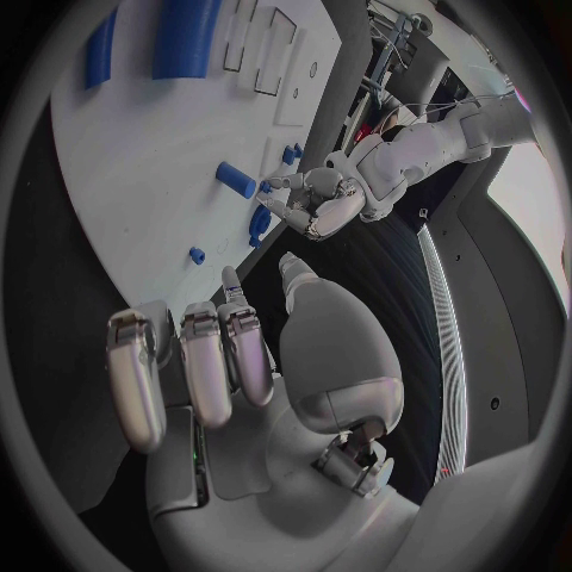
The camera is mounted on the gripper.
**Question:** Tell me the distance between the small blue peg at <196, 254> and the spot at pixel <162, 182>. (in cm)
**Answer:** 7.0 cm

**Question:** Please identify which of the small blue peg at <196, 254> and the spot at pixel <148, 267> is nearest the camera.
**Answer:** the spot at pixel <148, 267>

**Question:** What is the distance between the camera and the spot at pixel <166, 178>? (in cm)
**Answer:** 9.1 cm

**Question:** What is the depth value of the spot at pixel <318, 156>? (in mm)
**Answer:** 470 mm

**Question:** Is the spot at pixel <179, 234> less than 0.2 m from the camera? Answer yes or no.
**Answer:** yes

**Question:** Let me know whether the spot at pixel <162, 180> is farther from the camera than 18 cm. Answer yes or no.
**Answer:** no

